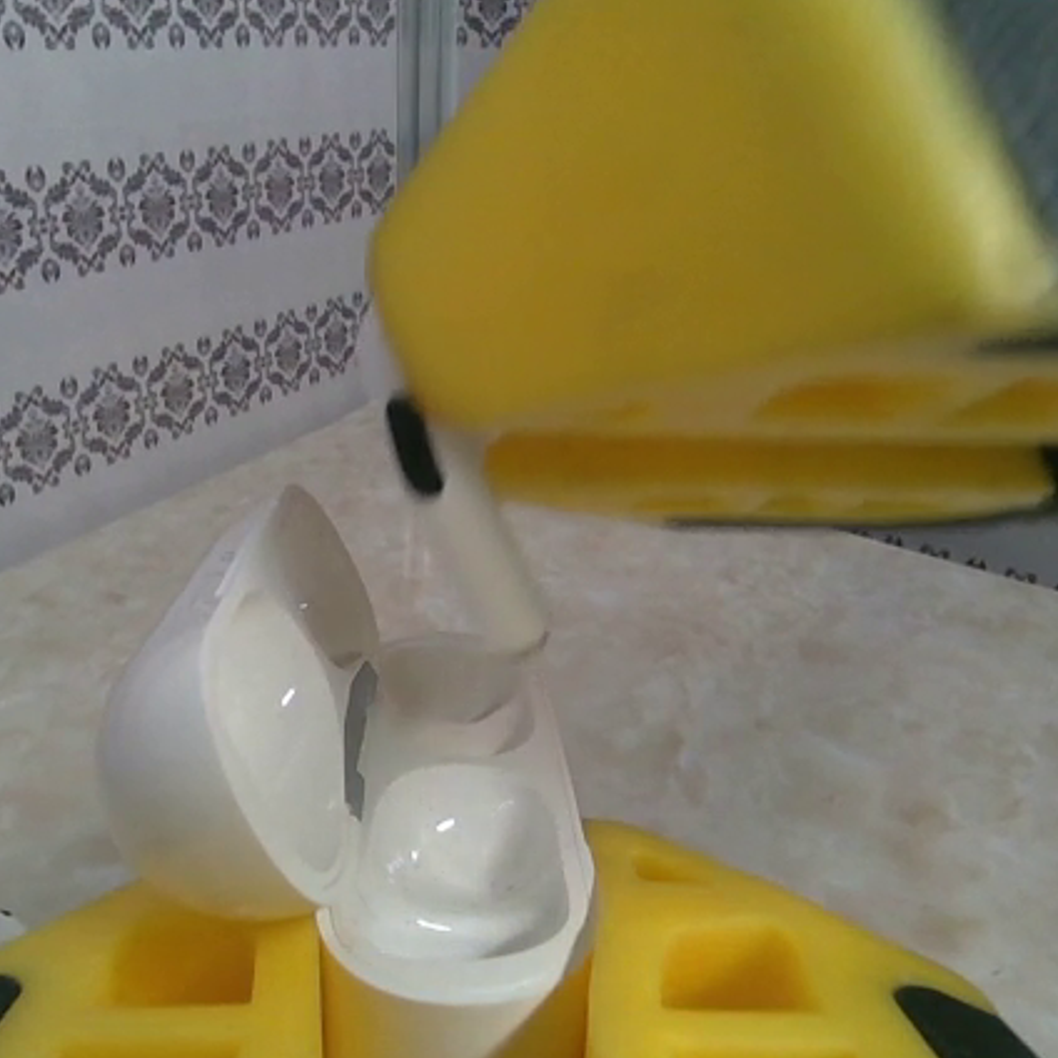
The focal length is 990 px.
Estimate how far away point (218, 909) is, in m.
0.066
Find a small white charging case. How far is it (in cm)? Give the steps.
Pixel: (300, 762)
Opposite edges: (175, 605), (546, 996)
Span in pixels = √((546 - 175)² + (996 - 605)²) = 539 px
Real span ≈ 3.8 cm
Distance = focal length · real span / span in pixels = 990 · 3.8 / 539 = 7.0 cm
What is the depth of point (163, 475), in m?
0.735
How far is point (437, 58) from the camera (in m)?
0.823
